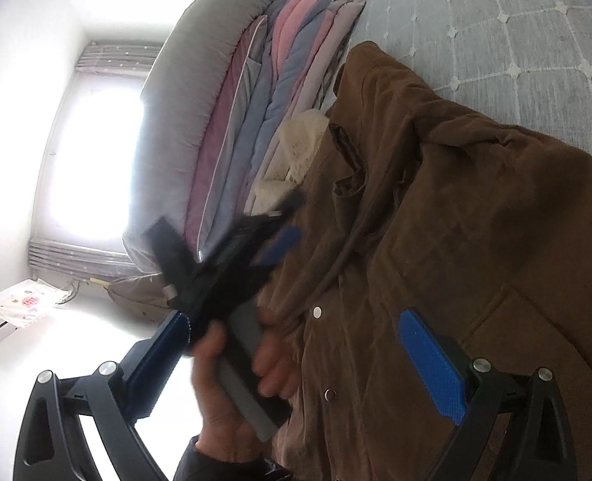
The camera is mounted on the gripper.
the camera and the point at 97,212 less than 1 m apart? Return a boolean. false
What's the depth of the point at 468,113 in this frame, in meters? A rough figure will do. Depth: 0.13 m.
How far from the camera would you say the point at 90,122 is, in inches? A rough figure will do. I'd estimate 69 in.
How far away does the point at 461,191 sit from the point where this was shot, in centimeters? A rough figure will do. 13 cm, roughly.
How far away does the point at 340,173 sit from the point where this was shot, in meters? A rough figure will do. Its depth is about 0.29 m.
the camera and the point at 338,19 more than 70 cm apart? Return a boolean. false
